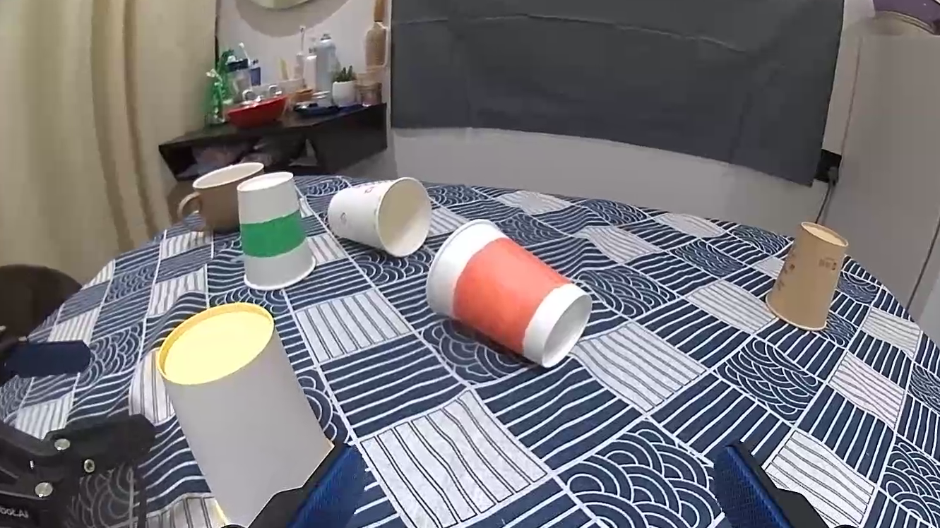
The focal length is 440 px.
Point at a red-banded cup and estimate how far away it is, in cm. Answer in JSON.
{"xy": [509, 294], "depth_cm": 25.8}
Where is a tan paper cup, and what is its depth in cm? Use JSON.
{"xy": [809, 274], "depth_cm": 33.3}
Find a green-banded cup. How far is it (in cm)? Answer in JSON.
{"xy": [274, 240], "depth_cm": 31.7}
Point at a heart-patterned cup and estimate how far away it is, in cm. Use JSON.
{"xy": [383, 215], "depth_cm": 36.6}
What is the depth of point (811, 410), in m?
0.257
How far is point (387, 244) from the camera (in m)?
0.379
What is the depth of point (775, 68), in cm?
81.2
